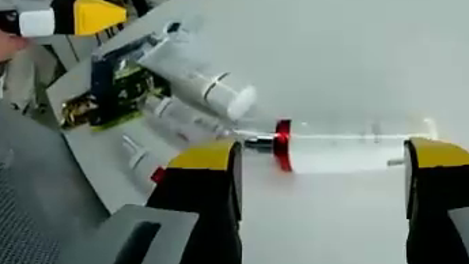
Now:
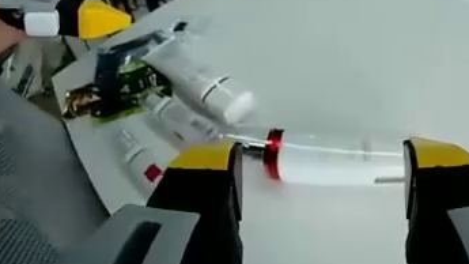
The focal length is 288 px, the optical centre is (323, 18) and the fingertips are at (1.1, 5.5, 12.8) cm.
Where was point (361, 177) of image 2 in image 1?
[373, 161]
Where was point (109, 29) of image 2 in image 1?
[105, 23]
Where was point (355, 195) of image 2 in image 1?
[367, 181]
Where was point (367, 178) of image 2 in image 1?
[379, 162]
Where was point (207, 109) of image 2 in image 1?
[209, 107]
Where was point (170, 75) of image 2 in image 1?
[168, 76]
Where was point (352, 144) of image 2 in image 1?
[361, 129]
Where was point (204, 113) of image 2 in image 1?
[207, 111]
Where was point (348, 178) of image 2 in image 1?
[359, 164]
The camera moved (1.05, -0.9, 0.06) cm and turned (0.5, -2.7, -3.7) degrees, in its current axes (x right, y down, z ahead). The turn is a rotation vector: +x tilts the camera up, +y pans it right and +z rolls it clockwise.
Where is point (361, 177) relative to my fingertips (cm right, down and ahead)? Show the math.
Match in image 1: (373, 161)
Lens distortion: too large to triangulate
Depth ≈ 19.8 cm
Right of the camera ≈ 3.0 cm
Down from the camera ≈ 12.4 cm
From the fingertips = (right, down, depth) - fingertips = (3.0, 12.4, 19.8) - (1.1, 5.5, 12.8) = (1.9, 6.9, 7.0) cm
If I closed now, would that point be between the fingertips? no
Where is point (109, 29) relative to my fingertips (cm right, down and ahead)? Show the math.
Match in image 1: (105, 23)
Lens distortion: noticeable, but triangulation still works here
Without the rotation = (105, 23) rotated by (-0.5, 2.7, 3.7) degrees = (126, 12)
Disparity in x = 126 - 109 = 17 px
Pixels from centre = 126 - 323 = -197 px
Depth = (focal length × move right - pixels from centre × move ahead) / disparity = (288 × 1.05 - (-197) × 0.06) / 17 = (302.4 - (-11.82)) / 17 = 314.22 / 17 = 18.5 cm
Right of the camera ≈ -17.2 cm
Down from the camera ≈ 0.9 cm
From the fingertips = (right, down, depth) - fingertips = (-17.2, 0.9, 18.5) - (1.1, 5.5, 12.8) = (-18.3, -4.6, 5.7) cm
If I closed now, would that point be between the fingertips? no
